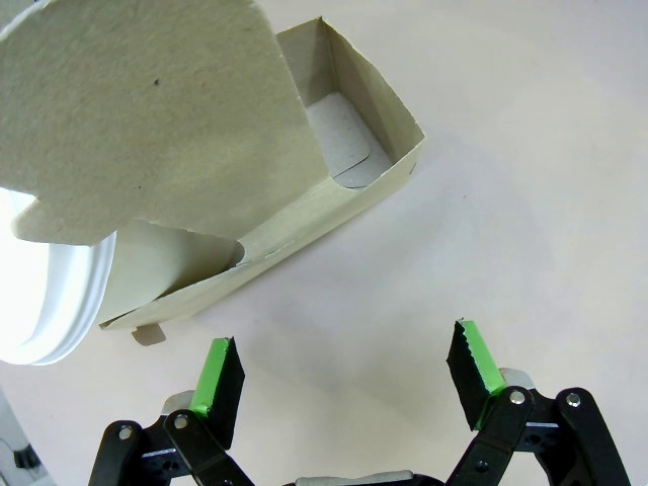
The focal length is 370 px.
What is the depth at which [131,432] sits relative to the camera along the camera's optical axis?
0.084 m

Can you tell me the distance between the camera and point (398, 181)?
210 millimetres

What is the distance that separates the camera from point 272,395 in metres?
0.240

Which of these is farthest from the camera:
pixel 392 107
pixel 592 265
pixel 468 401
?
pixel 592 265

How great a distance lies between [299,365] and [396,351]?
2.58 inches

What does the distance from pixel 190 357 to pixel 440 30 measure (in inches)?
12.30

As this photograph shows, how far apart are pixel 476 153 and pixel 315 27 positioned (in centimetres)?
13.6

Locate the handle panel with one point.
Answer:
[152, 110]

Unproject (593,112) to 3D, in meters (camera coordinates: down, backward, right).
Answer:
(-0.106, -0.218, 0.211)

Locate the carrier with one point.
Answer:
(343, 201)

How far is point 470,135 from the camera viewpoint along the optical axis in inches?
9.15

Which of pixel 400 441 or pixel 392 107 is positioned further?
pixel 400 441

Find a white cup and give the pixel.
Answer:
(51, 294)

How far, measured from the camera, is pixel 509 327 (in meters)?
0.220

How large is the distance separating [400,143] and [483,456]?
0.541 ft

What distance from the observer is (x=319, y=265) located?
241mm

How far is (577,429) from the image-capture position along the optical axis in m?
0.067

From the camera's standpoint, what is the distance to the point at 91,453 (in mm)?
261

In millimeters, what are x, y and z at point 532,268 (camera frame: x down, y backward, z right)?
(14, -221, 141)

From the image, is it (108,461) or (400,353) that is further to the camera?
(400,353)
